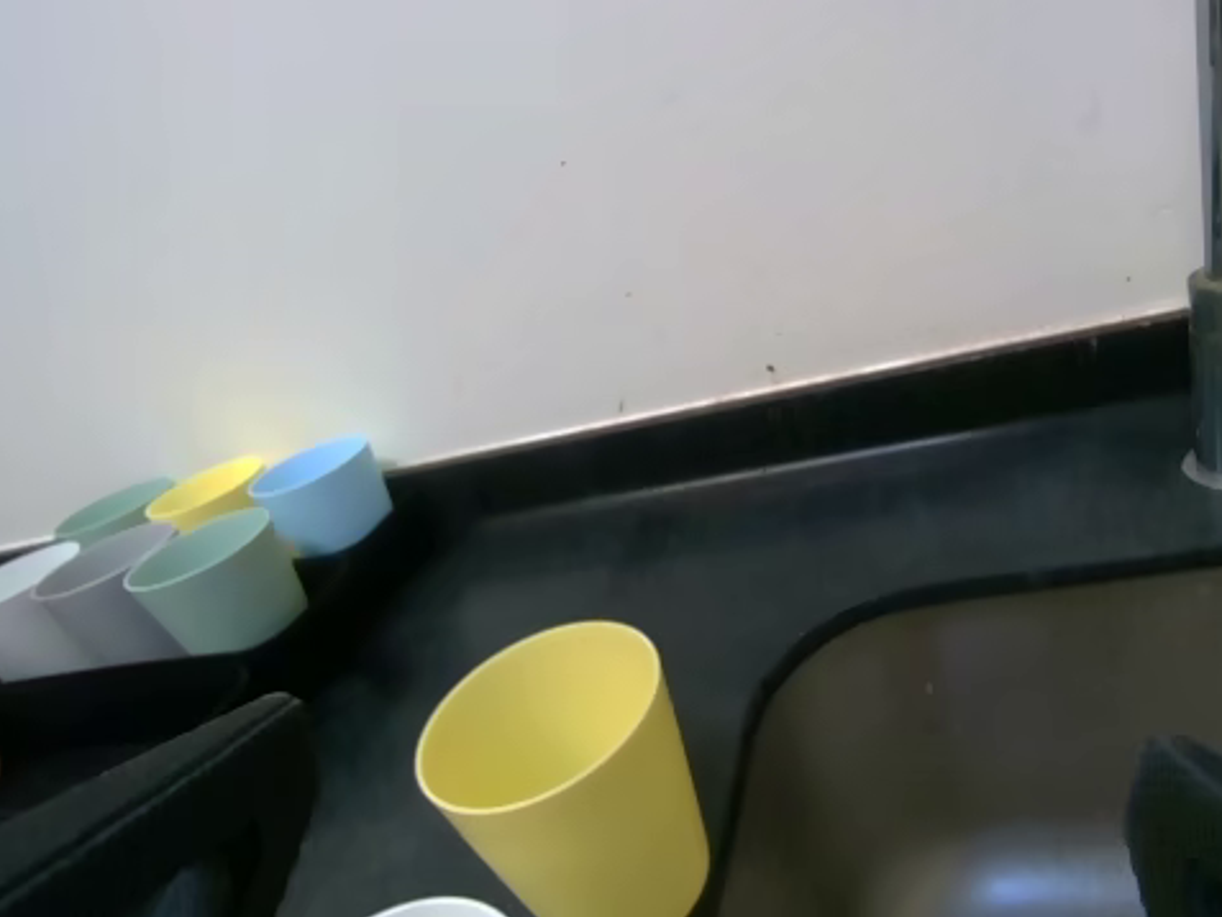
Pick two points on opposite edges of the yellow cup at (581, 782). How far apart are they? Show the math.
Actual size: about 6.9 cm
Edge pixels: (447, 817), (685, 756)
Apparent size = sqrt((685 - 447)^2 + (817 - 756)^2) = 246 px
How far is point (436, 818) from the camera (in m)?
0.34
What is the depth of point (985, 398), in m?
0.48
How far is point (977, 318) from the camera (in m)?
0.47
